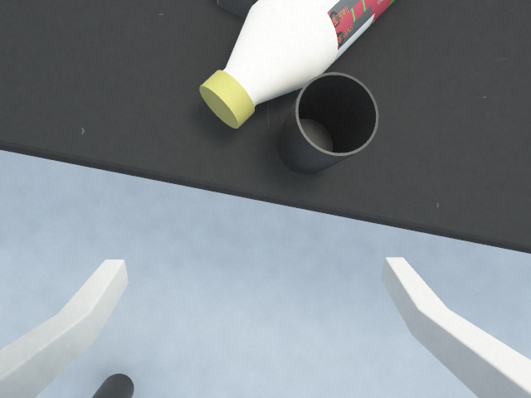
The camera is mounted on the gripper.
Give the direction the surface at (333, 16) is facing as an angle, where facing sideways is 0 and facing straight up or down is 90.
61°
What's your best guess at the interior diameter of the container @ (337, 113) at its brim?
4 cm
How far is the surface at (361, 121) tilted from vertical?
1°
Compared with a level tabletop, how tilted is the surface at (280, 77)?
53°
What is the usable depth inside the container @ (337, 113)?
6 cm
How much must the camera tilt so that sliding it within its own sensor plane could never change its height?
10°
